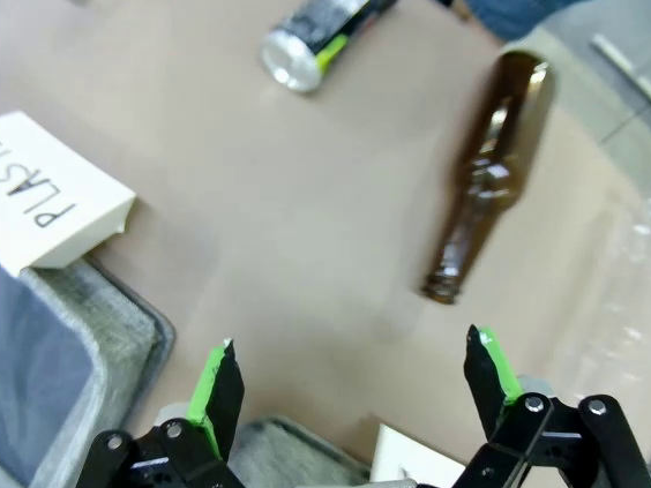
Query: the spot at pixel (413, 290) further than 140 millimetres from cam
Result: yep
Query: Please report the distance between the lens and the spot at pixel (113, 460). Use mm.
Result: 80 millimetres
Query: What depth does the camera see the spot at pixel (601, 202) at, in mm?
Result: 276 millimetres
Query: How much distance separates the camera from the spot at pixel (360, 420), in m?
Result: 0.244 metres
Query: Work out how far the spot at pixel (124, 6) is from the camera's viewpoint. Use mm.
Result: 248 millimetres
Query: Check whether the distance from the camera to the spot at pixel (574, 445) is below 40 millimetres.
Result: nope
